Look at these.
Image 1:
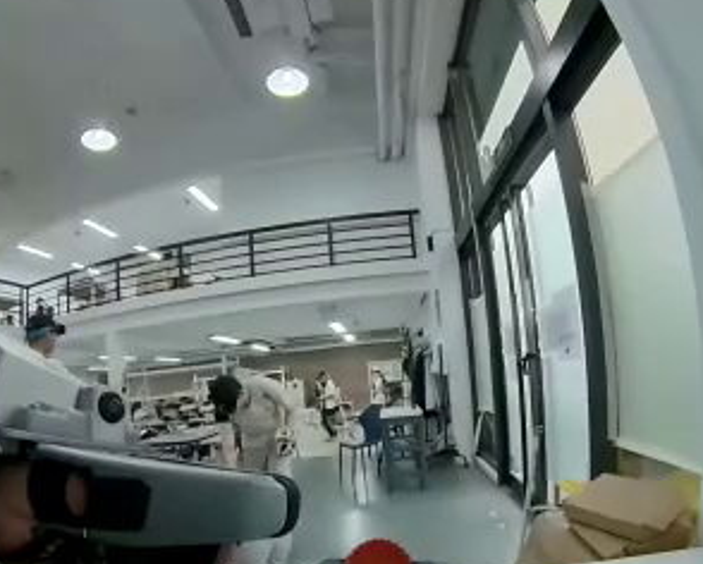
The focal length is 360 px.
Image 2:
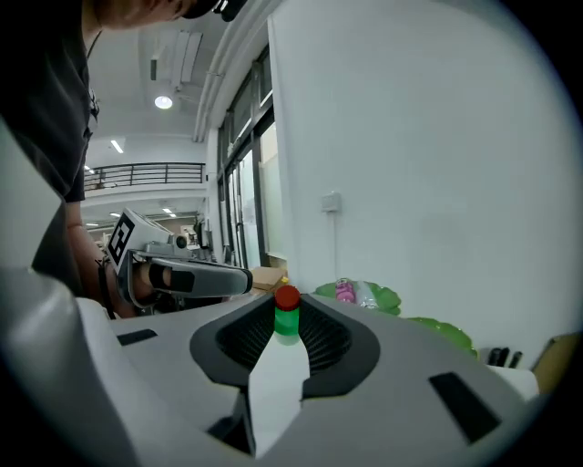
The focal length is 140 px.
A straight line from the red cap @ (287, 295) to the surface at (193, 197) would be five hundred sixty centimetres long.
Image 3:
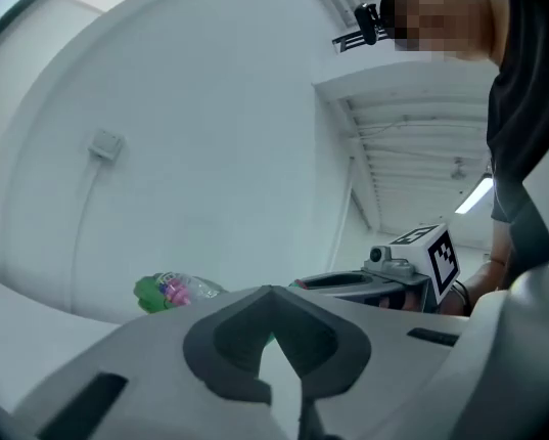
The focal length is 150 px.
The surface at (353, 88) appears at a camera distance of eighty-eight centimetres.
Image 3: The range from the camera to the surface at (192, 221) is fifty-five centimetres.
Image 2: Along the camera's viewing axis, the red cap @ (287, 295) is ten centimetres out.
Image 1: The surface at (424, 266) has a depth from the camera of five hundred fifty centimetres.
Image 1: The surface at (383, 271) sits five hundred fifty-one centimetres from the camera.
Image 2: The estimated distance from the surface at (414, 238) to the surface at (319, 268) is forty-nine centimetres.
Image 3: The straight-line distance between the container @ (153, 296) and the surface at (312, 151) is one hundred twenty-one centimetres.
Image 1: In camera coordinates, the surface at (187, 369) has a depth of five hundred sixty-nine centimetres.
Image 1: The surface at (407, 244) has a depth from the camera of five hundred seventy-four centimetres.
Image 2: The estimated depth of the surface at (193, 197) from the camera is four hundred thirty-eight centimetres.
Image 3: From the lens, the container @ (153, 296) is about eighteen centimetres away.
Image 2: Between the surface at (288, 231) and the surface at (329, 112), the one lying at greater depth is the surface at (288, 231).
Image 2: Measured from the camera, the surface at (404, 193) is forty centimetres away.
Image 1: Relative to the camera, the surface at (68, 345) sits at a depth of five hundred sixty-four centimetres.
